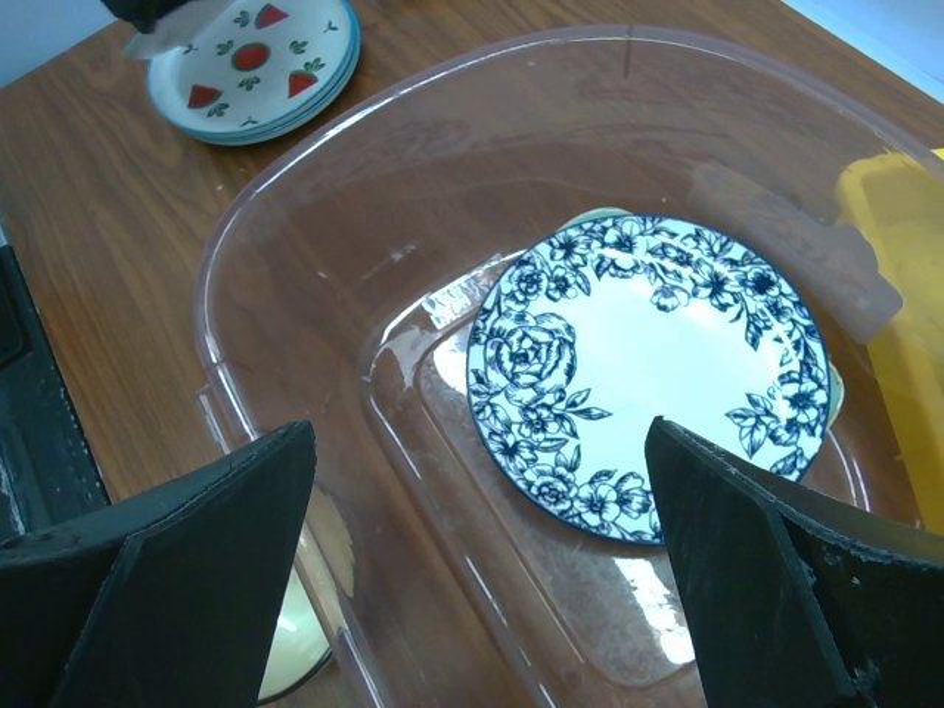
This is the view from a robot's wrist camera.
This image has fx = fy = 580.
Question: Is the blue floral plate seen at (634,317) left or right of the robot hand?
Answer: Right.

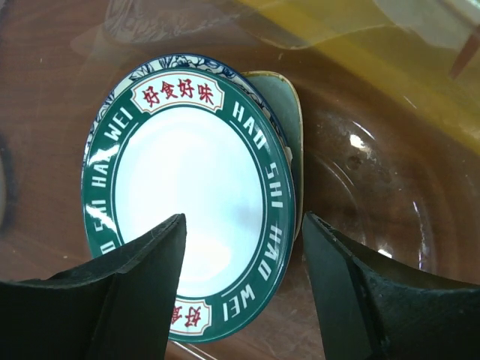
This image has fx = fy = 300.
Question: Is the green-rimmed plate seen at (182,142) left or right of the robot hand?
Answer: Left.

